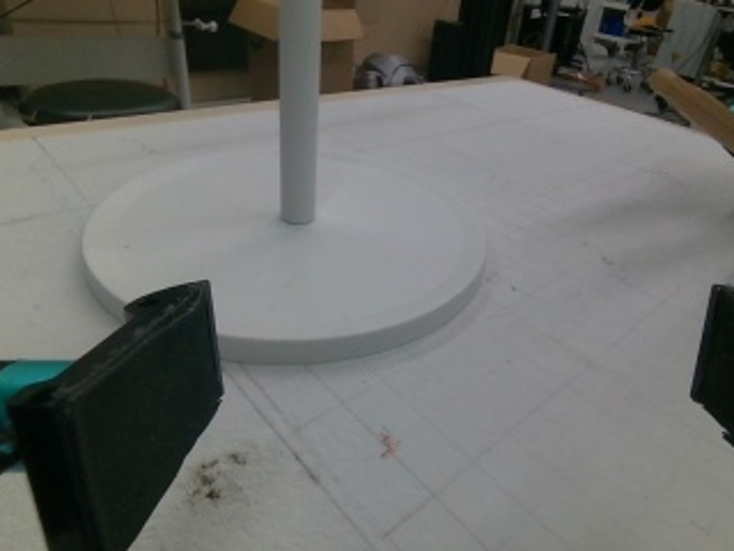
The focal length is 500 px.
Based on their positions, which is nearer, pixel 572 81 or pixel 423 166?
pixel 423 166

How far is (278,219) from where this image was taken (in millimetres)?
284

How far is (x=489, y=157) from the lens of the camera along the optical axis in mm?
435

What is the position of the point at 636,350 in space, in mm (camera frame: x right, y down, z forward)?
(126, 35, 222)

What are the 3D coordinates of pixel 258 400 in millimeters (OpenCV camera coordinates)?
(-39, 46, 185)

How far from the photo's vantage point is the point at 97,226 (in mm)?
262

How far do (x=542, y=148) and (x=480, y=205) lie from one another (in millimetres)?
175

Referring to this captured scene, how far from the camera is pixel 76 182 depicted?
1.075ft

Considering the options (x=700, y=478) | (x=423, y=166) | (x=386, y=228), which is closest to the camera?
(x=700, y=478)

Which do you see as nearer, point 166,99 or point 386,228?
point 386,228

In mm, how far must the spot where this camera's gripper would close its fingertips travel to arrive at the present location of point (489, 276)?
163

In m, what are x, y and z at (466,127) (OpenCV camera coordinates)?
(0.105, -0.155, 0.515)

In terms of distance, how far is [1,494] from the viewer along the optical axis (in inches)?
5.61

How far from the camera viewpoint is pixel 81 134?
402mm

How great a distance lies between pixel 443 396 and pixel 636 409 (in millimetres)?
78

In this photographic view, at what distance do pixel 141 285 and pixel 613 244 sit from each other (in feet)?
0.89

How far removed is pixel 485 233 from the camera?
31.1 cm

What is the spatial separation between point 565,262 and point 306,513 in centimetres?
20.8

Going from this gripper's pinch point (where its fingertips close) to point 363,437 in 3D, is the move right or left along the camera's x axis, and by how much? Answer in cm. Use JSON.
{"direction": "left", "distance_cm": 2.0}

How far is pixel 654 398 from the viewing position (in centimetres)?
19.6

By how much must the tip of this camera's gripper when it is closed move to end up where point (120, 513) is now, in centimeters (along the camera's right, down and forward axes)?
(-4.9, 2.2, -4.8)

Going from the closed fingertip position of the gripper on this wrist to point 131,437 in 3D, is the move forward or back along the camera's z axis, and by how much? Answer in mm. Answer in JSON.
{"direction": "back", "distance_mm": 45}

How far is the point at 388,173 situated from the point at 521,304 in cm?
14.9

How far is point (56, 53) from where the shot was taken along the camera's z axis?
1787 millimetres

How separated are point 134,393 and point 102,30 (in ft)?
8.28

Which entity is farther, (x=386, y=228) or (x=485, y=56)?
(x=485, y=56)

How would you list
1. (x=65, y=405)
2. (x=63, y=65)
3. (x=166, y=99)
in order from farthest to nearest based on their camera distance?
1. (x=63, y=65)
2. (x=166, y=99)
3. (x=65, y=405)
